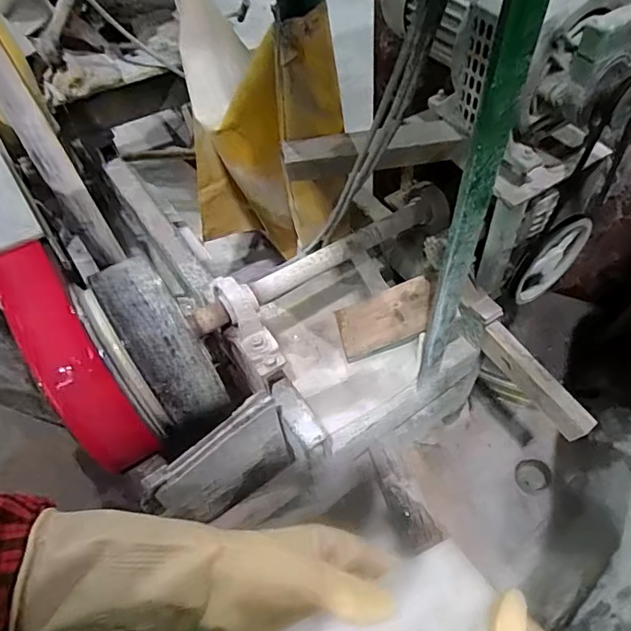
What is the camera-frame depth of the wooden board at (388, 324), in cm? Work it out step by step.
Edges: (339, 336), (431, 297)
Physical size across the view ≈ 20.5 cm
Apparent size = √((431 − 339)² + (336 − 297)²) = 100 px
Focal length ≈ 490 px
Depth = focal length × physical size / apparent size = 490 × 20.5 / 100 = 100.5 cm
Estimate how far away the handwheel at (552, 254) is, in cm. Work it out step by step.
Edges: (588, 215), (514, 302)
Physical size across the view ≈ 22.9 cm
Apparent size = √((588 − 514)² + (302 − 215)²) = 114 px
Depth = focal length × physical size / apparent size = 490 × 22.9 / 114 = 98.4 cm
